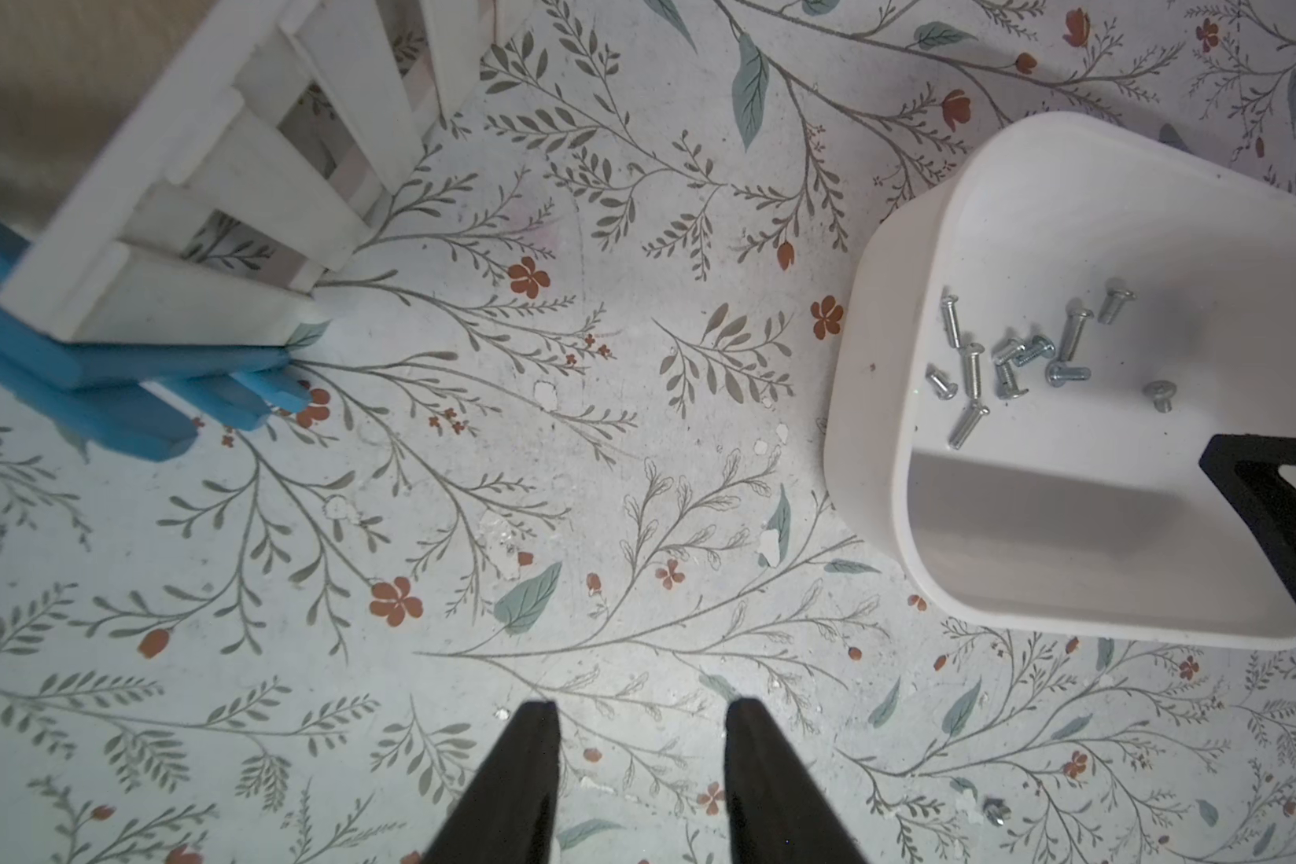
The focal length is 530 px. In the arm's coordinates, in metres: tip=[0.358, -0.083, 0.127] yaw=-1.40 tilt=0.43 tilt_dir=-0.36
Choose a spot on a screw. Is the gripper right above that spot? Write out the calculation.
Screw: pixel (978, 410)
Going straight down, the gripper lands at: (584, 532)
Gap right in the picture ≈ 0.181 m
Gap up in the picture ≈ 0.044 m
Picture right, in the arm's axes = (cos(yaw), sin(yaw)) = (cos(-1.40), sin(-1.40)) = (0.170, -0.985)
Picture up, in the arm's axes = (-sin(yaw), cos(yaw)) = (0.985, 0.170)
Move = gap right · picture right + gap up · picture up = 0.181 · (0.170, -0.985) + 0.044 · (0.985, 0.170) = (0.074, -0.171) m
New position = tip + move = (0.358, -0.083) + (0.074, -0.171) = (0.432, -0.254) m
Length of the move = √(0.074² + (-0.171)²) = 0.186 m
Lined up (within 0.02 m)? 0.186 ≥ 0.02, so no
